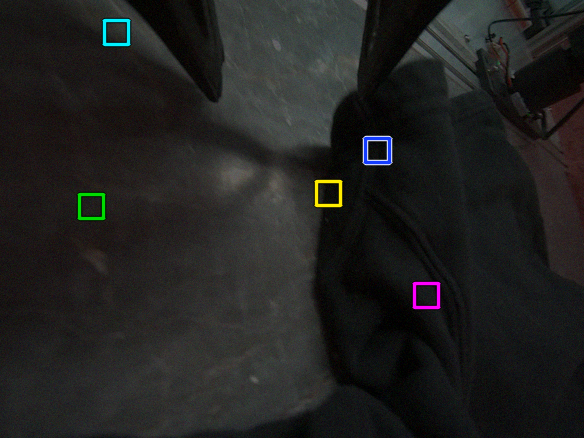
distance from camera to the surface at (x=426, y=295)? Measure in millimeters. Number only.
91
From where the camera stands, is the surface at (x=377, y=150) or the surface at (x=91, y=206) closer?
surface at (x=91, y=206)
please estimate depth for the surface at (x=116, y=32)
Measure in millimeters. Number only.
91
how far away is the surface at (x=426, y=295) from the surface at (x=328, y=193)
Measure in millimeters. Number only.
58
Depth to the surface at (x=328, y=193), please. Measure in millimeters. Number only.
120
